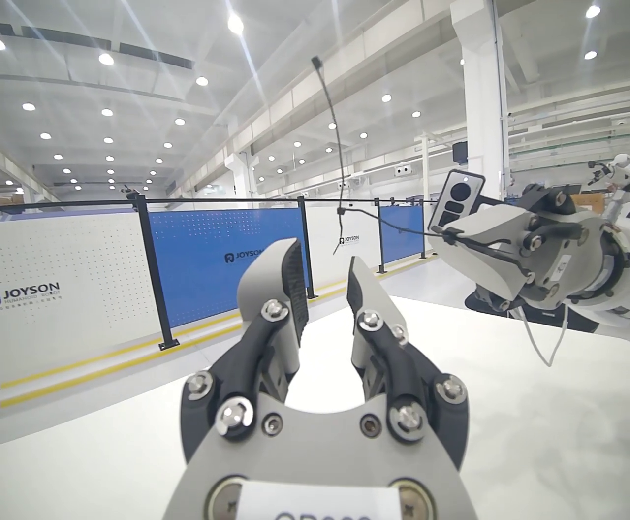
> Depth estimate for the point at (211, 30), please. Answer in m. A rough figure will do.
3.3 m
> What is the distance between the camera and the white column @ (480, 74) (m)? A rough figure will do.
3.9 m
> please estimate depth for the point at (136, 153)
Answer in m. A rough figure will do.
5.0 m
> Range to the point at (228, 334) (m)? A rough figure will do.
2.0 m
> Give an estimate of the distance between the white column @ (480, 74) and the point at (425, 175). Answer in m. A rough figure will do.
2.0 m
> does the point at (88, 224) sit further than 3 m away from the lens
no
> the depth at the point at (518, 119) (m)? A rough figure will do.
4.4 m
> How much is the distance from the point at (211, 30) to the point at (136, 153) (m)? A rough figure will do.
3.1 m
